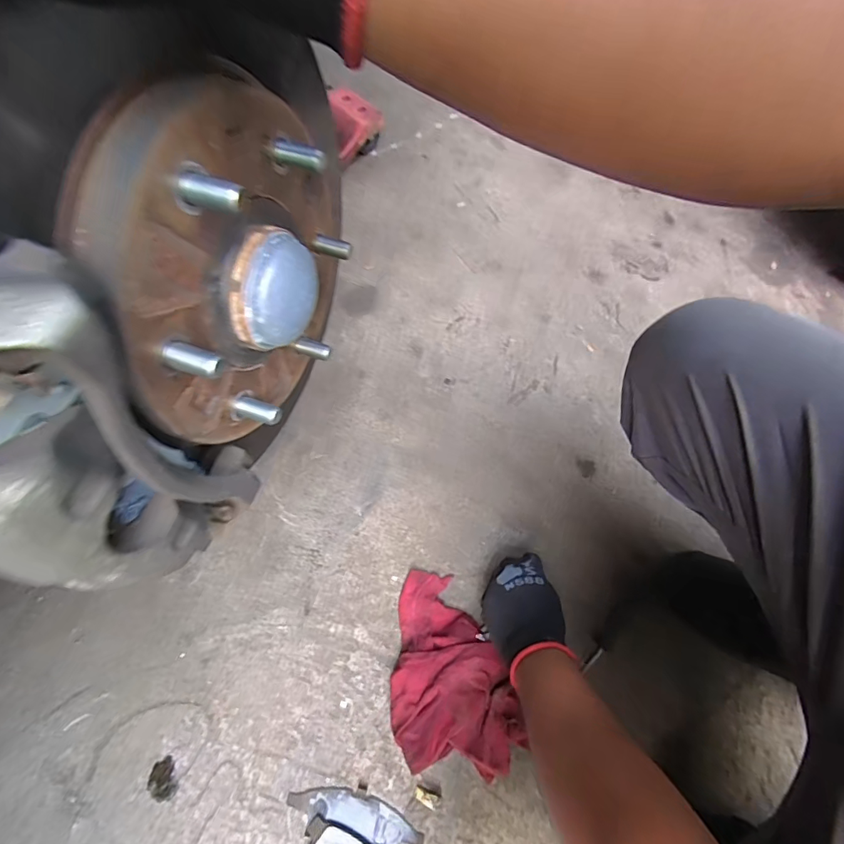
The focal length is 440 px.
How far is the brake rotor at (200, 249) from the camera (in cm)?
24.5
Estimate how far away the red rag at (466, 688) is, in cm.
50.4
